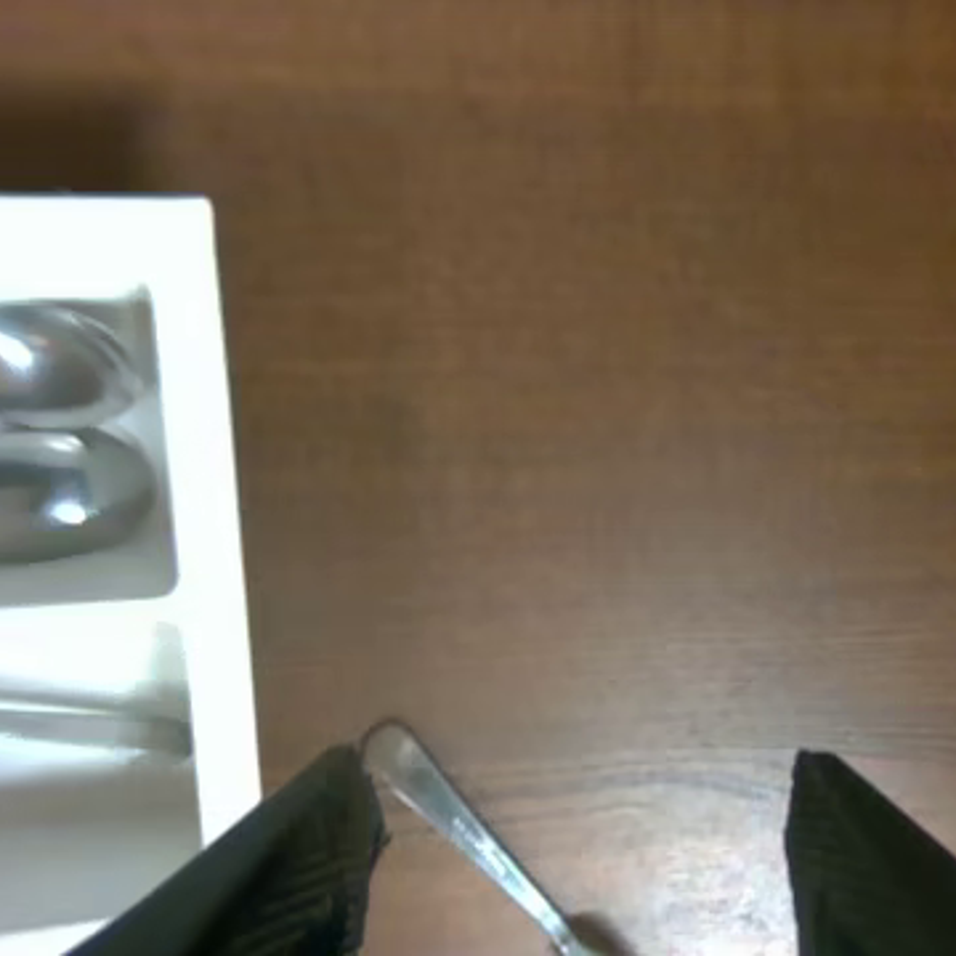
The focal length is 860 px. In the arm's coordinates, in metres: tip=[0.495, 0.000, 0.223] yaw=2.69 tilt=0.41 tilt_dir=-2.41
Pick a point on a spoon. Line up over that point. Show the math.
Spoon: at (41, 362)
Where the gripper would land: (478, 540)
Gap right in the picture ≈ -0.137 m
Gap up in the picture ≈ 0.061 m
Picture right, in the arm's axes = (cos(yaw), sin(yaw)) = (cos(2.69), sin(2.69)) = (-0.900, 0.436)
Picture up, in the arm's axes = (-sin(yaw), cos(yaw)) = (-0.436, -0.900)
Move = gap right * picture right + gap up * picture up = -0.137 * (-0.900, 0.436) + 0.061 * (-0.436, -0.900) = (0.097, -0.115) m
New position = tip + move = (0.495, 0.000) + (0.097, -0.115) = (0.592, -0.115) m
Length of the move = sqrt(0.097^2 + (-0.115)^2) = 0.150 m
Lined up already (within 0.02 m)? 0.150 >= 0.02, so no
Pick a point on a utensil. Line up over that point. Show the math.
Utensil: at (397, 758)
Where the gripper would land: (478, 540)
Gap right in the picture ≈ -0.030 m
Gap up in the picture ≈ -0.082 m
Picture right, in the arm's axes = (cos(yaw), sin(yaw)) = (cos(2.69), sin(2.69)) = (-0.900, 0.436)
Picture up, in the arm's axes = (-sin(yaw), cos(yaw)) = (-0.436, -0.900)
Move = gap right * picture right + gap up * picture up = -0.030 * (-0.900, 0.436) + (-0.082) * (-0.436, -0.900) = (0.063, 0.061) m
New position = tip + move = (0.495, 0.000) + (0.063, 0.061) = (0.558, 0.061) m
Length of the move = sqrt(0.063^2 + 0.061^2) = 0.088 m
Lined up already (within 0.02 m)? 0.088 >= 0.02, so no
